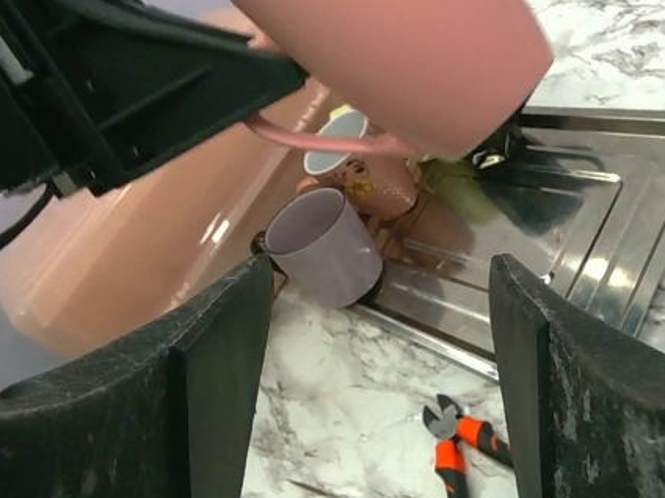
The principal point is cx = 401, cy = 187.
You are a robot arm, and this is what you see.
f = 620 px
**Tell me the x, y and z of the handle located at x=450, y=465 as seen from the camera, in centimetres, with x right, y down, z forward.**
(3.4, 19.2, 42.2)

